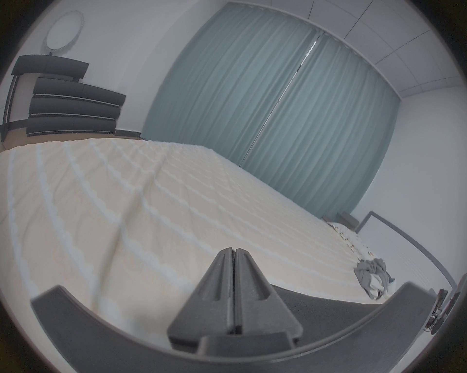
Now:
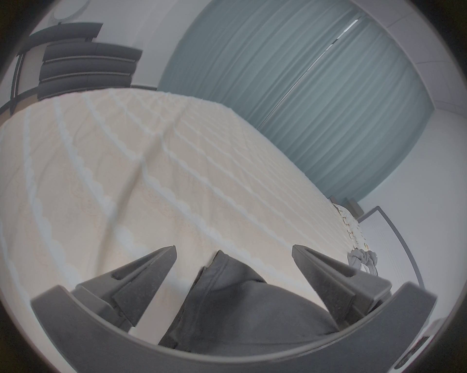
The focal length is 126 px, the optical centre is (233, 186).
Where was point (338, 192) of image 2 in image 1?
[330, 209]
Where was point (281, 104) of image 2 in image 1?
[259, 137]
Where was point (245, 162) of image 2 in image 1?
[230, 205]
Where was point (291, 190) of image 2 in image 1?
[282, 223]
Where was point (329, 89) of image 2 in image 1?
[301, 114]
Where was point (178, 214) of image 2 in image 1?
[164, 279]
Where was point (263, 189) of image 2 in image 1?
[253, 231]
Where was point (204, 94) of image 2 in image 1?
[186, 136]
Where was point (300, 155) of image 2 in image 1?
[285, 182]
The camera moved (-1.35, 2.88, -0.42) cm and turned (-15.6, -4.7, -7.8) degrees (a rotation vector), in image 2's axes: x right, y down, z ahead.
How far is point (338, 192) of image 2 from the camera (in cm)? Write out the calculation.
Match in image 1: (330, 209)
Lens distortion: too large to triangulate
Depth ~ 141.0 cm
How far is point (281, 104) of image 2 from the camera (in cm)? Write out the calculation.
Match in image 1: (259, 137)
Lens distortion: too large to triangulate
Depth ~ 114.9 cm
